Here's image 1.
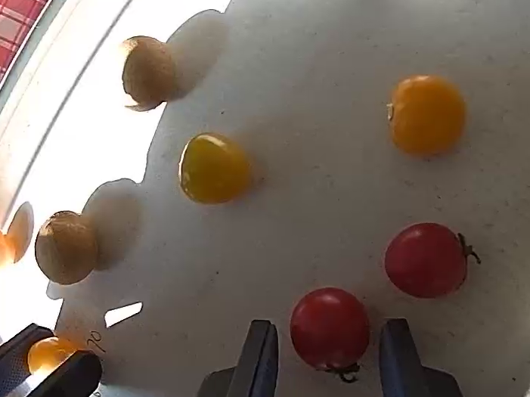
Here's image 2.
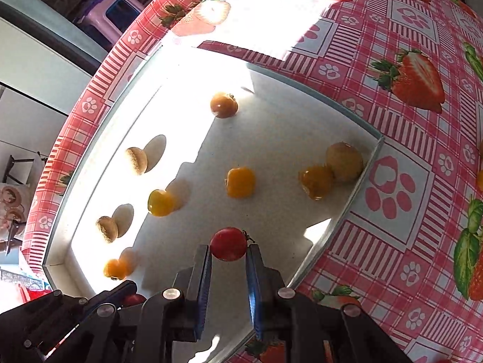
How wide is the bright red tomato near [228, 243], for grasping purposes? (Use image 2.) around 2 cm
